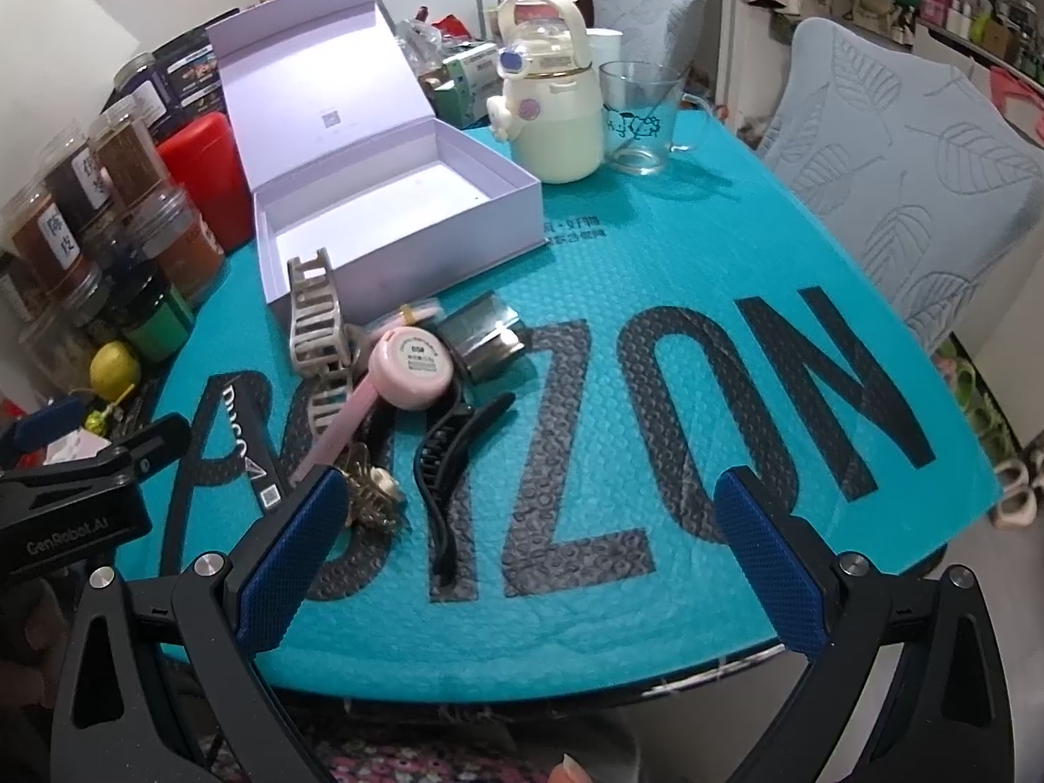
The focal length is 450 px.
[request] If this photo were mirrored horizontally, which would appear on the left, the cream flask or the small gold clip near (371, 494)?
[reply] the cream flask
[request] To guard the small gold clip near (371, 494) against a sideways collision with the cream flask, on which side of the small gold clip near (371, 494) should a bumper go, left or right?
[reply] right
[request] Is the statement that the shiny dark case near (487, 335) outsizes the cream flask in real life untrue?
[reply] yes
